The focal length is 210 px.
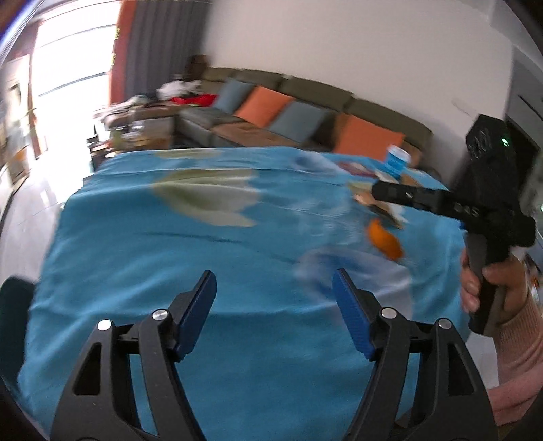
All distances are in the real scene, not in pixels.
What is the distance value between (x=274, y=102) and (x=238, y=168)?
5.499 ft

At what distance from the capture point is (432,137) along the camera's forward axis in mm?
1254

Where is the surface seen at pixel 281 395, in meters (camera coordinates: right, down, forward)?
(0.005, 0.116, 0.101)

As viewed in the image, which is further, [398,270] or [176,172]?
[176,172]

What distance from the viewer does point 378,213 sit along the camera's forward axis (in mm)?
295

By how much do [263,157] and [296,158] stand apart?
6.8cm

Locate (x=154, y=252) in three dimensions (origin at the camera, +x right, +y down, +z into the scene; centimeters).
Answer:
(-11.0, 3.2, 17.0)

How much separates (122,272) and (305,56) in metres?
2.384

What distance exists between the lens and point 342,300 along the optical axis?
0.320 feet

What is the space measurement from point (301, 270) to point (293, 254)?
0.77 inches

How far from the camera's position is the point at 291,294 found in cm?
16.8

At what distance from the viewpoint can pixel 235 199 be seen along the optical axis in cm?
25.4

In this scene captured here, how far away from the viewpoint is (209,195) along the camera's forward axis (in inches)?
9.65

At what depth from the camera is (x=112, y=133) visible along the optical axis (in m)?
0.799

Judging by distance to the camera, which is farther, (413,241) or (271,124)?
(271,124)

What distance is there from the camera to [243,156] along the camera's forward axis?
1.175 feet

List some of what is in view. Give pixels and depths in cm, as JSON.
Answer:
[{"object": "blue cloth", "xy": [143, 244], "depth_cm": 17.3}, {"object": "orange scrap", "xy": [384, 238], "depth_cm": 22.6}]

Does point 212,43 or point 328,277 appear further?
point 212,43
